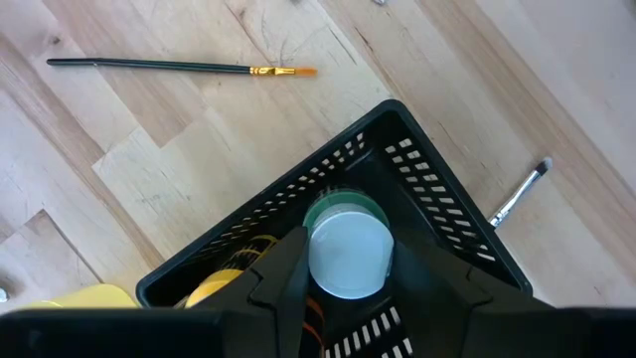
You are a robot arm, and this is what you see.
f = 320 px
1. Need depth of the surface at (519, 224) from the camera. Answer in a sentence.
The camera is separated from the surface at (519, 224) by 195 mm.
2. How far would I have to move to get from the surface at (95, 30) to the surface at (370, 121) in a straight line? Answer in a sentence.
The distance separating the surface at (95, 30) and the surface at (370, 121) is roughly 186 mm.
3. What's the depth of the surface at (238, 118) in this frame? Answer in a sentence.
By my estimate, the surface at (238, 118) is 199 mm from the camera.
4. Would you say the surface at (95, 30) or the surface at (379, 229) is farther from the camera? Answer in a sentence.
Between the surface at (379, 229) and the surface at (95, 30), the one that lies farther from the camera is the surface at (95, 30).
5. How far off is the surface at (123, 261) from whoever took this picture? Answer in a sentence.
The surface at (123, 261) lies at roughly 210 mm from the camera.
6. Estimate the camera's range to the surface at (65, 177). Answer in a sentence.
The surface at (65, 177) is at a depth of 208 mm.
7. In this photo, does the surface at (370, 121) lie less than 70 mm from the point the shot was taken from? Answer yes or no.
No
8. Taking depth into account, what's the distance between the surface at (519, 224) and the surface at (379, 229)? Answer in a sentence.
Between the surface at (519, 224) and the surface at (379, 229), the distance is 146 mm.
